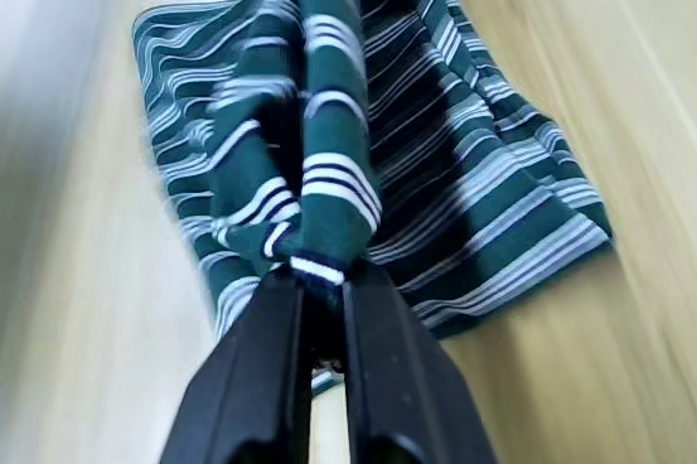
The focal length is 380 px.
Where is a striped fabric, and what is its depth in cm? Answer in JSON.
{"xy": [338, 122], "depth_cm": 9.5}
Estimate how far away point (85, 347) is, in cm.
17.6
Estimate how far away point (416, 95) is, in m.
0.174
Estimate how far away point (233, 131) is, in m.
0.122
